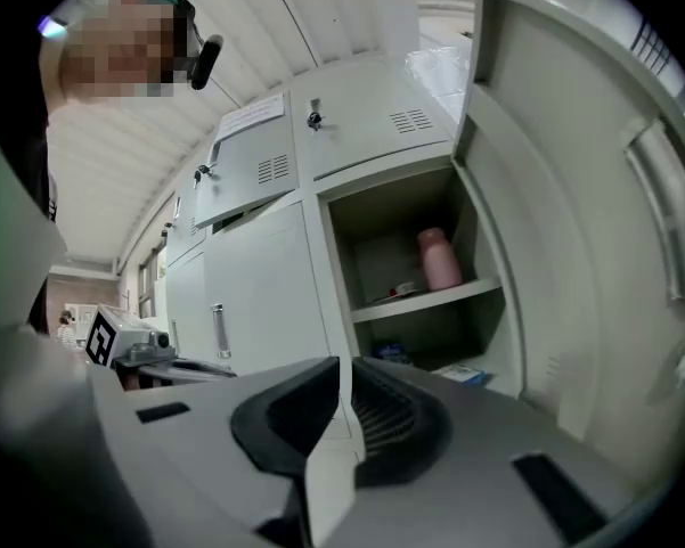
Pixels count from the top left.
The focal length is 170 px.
The bottle seen at (434, 260) sits 34.3 cm from the camera.
Pixel (249, 125) appears at a camera distance of 34.9 cm.
The segment joining pixel (249, 125) and the bottle seen at (434, 260) has a length of 58.6 cm.
